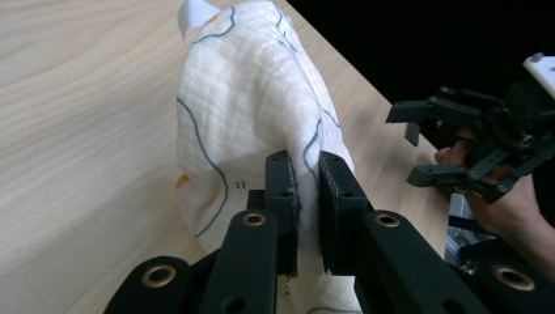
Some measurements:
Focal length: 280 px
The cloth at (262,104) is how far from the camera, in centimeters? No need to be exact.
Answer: 10 cm
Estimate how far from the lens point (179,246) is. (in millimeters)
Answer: 172 mm
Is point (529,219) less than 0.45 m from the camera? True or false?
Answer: true
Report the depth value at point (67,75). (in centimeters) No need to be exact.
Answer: 19 cm
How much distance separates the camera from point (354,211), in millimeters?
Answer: 76 mm
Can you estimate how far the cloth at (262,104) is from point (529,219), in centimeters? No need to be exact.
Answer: 33 cm
